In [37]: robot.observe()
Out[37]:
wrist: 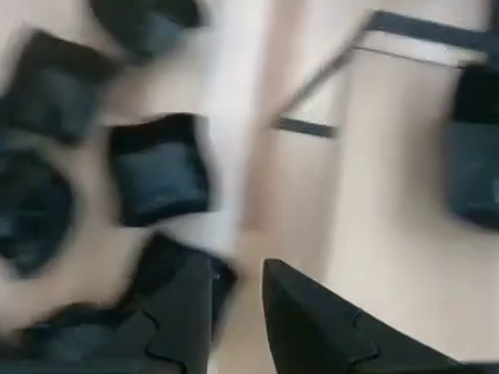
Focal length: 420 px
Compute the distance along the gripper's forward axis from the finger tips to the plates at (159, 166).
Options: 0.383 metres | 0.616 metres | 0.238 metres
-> 0.238 metres
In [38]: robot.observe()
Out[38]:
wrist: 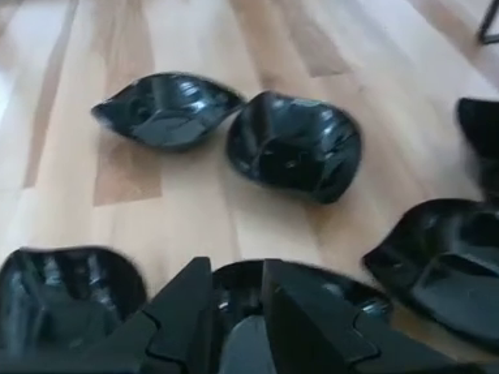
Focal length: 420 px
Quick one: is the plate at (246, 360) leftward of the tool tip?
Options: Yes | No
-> No
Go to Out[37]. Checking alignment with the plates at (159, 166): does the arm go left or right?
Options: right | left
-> left
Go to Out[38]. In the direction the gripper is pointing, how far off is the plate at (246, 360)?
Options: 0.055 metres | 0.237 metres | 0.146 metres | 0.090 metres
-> 0.055 metres
